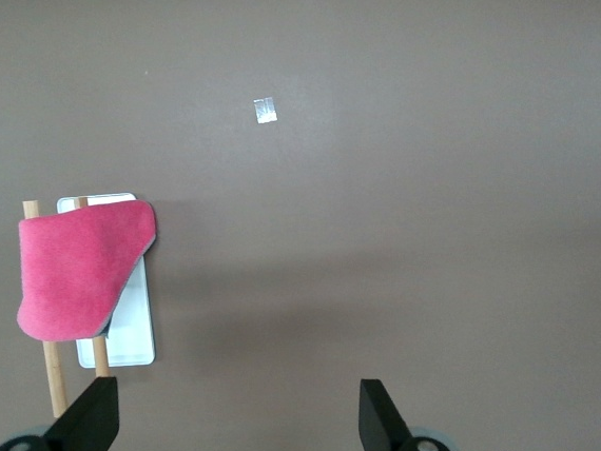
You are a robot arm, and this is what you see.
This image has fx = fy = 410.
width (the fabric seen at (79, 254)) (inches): 5
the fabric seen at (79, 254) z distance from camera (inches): 17
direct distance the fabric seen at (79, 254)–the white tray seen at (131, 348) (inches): 7
